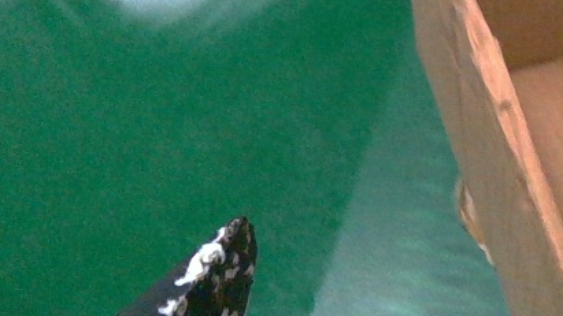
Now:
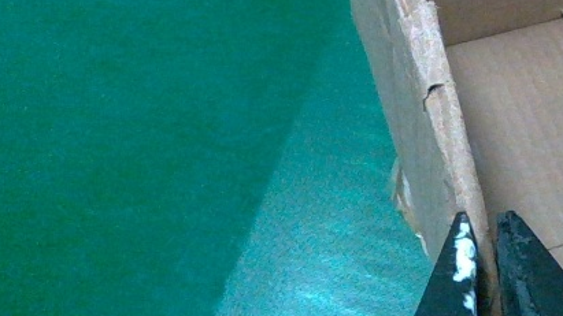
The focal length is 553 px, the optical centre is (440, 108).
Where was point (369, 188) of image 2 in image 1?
[435, 207]
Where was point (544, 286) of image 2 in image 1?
on the gripper
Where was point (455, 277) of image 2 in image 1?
on the gripper
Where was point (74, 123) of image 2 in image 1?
[169, 162]
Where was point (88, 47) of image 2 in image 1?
[176, 94]
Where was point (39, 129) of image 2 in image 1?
[139, 168]
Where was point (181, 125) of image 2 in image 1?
[264, 159]
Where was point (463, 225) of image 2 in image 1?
on the gripper
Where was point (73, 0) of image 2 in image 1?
[160, 54]
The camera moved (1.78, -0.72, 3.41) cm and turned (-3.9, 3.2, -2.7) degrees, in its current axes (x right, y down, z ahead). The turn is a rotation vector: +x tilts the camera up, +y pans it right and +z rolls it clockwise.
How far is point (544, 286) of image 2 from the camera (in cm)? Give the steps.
Match in image 1: it moves with the camera, so can't triangulate
Estimated depth ≈ 7.8 cm
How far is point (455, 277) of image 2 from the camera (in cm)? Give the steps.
Match in image 1: it moves with the camera, so can't triangulate
Estimated depth ≈ 8.0 cm
